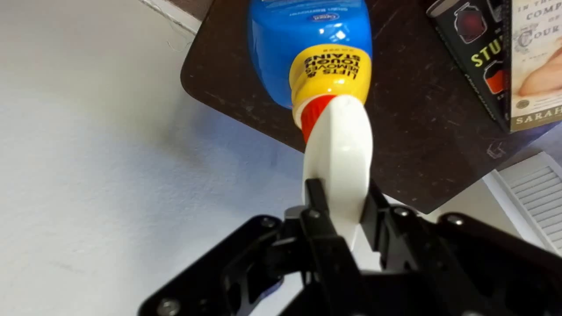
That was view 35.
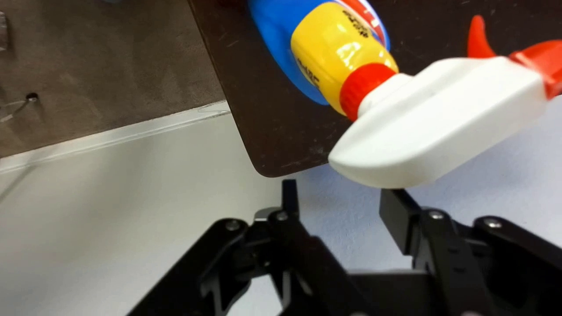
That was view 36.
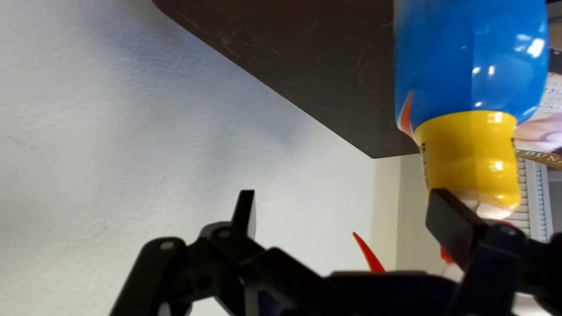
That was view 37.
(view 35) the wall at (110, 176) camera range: 555 millimetres.
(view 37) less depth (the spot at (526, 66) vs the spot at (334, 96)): The spot at (526, 66).
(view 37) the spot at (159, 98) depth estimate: 602 millimetres.
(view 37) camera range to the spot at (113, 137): 537 millimetres.
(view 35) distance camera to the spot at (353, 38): 225 millimetres.
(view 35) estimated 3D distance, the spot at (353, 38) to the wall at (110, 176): 492 millimetres.
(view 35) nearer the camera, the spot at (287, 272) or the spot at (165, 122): The spot at (287, 272).
